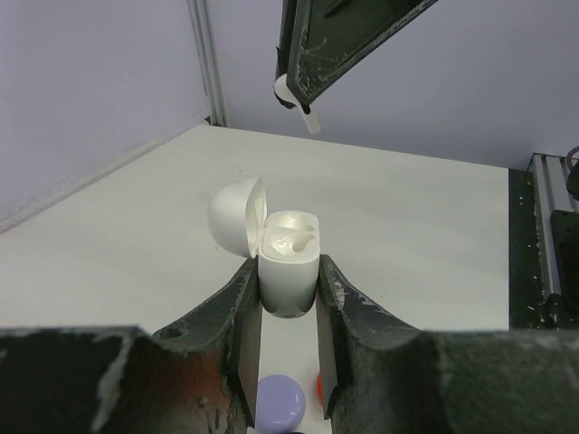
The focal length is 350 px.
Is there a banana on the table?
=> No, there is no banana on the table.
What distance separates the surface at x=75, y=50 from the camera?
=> 588 millimeters.
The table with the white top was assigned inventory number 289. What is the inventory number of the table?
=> 289
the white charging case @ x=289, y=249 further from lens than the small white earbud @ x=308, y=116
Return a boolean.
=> False
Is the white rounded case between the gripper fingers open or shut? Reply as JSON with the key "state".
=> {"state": "open"}
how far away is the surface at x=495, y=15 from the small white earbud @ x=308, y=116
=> 606 millimeters.
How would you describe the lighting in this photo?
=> Soft and fairly even
